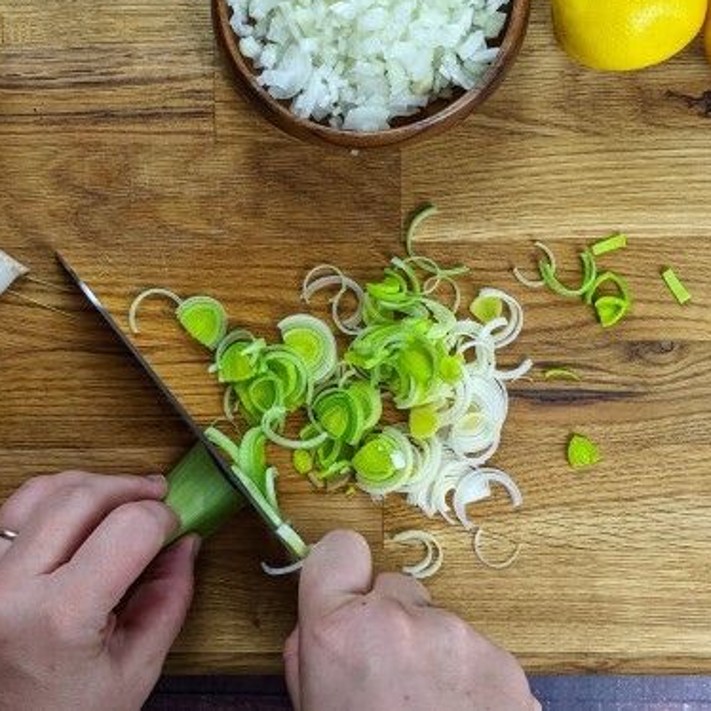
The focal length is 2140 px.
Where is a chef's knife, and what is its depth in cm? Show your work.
Position in the image: (196, 428)
Opposite edges: (59, 261), (299, 557)
Size in the image = sqrt((299 - 59)^2 + (557 - 261)^2) = 381 px
True size ≈ 16.8 cm
Distance = focal length * true size / size in the image = 2140 * 16.8 / 381 = 94.4 cm
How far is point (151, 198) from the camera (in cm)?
97.5
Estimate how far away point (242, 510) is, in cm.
97.2
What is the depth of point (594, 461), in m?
0.97
